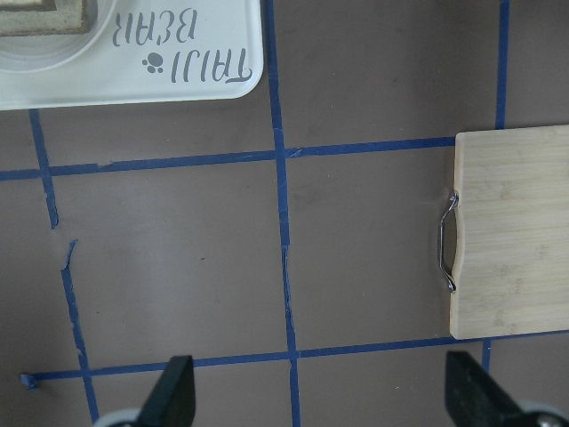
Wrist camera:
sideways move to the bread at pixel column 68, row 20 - Left by 20.8 centimeters.
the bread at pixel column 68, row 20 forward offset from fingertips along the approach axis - 23.2 centimeters.
